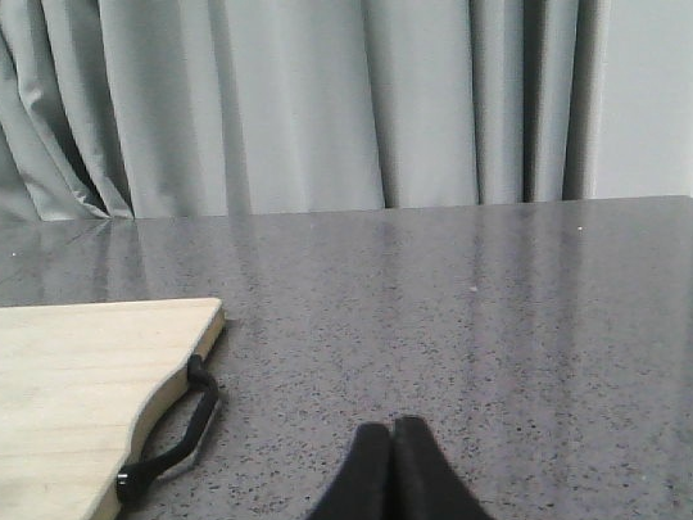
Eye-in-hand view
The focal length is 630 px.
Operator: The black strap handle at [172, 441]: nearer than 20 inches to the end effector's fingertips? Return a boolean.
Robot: True
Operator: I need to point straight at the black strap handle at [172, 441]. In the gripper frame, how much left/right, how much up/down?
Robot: 4.1 inches to the left, 3.9 inches down
